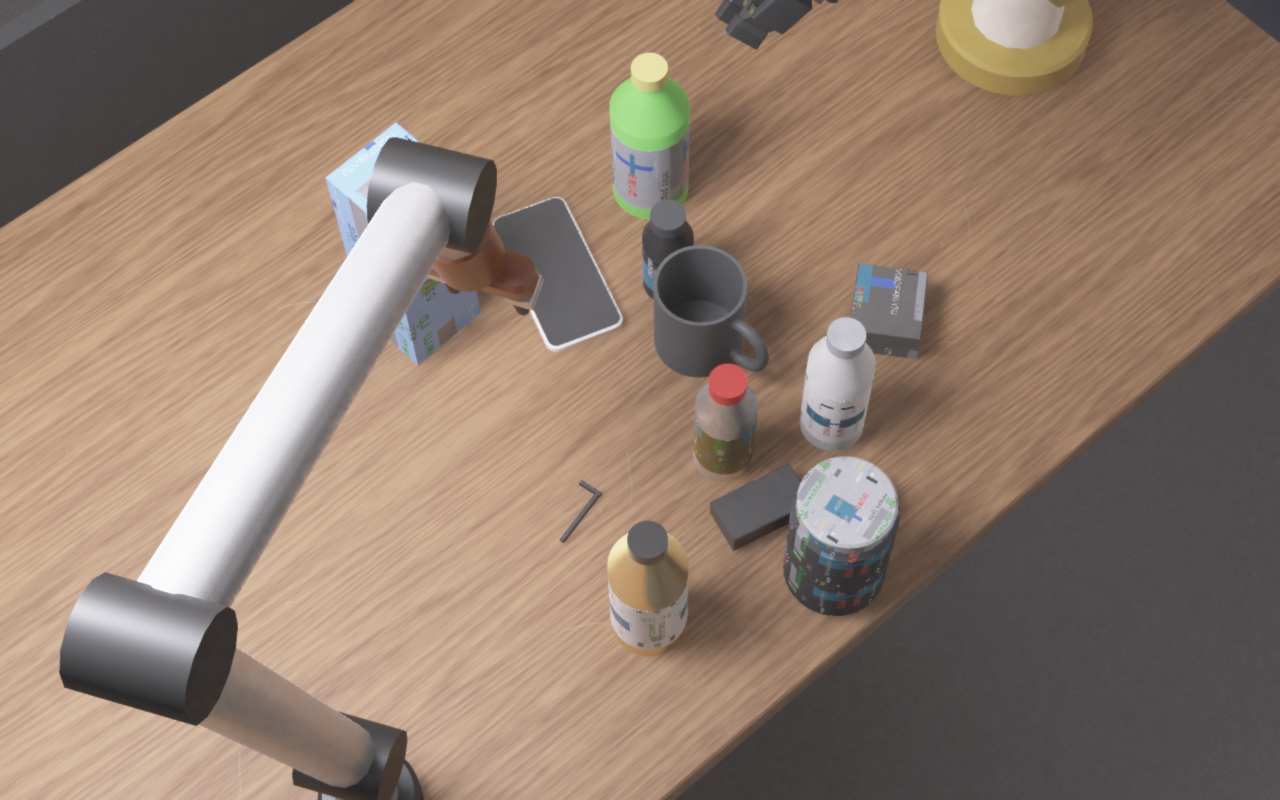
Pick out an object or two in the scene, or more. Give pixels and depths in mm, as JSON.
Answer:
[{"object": "phone", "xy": [566, 274], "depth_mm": 1668}, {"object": "bottle", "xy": [648, 590], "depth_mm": 1406}]

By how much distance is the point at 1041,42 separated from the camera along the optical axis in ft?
5.722

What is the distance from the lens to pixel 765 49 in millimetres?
1791

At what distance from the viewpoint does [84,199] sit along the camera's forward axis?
172.1cm

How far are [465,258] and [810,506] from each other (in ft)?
1.144

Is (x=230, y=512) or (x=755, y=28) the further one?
(x=755, y=28)

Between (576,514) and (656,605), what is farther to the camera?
(576,514)

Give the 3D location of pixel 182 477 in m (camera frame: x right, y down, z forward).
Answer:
(-0.381, 0.064, 1.590)

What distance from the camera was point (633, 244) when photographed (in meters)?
1.692

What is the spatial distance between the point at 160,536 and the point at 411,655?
23.6cm

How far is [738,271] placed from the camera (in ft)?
5.180

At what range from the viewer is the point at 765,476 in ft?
5.117

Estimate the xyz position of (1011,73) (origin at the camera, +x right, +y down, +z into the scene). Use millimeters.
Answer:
(337, -296, 1734)

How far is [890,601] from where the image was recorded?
1.531 meters

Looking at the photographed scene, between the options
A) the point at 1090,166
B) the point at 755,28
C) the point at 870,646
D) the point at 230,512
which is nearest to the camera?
the point at 230,512

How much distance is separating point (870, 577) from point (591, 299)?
367mm

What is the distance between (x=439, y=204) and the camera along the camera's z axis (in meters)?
1.137

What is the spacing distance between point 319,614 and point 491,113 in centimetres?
50.7
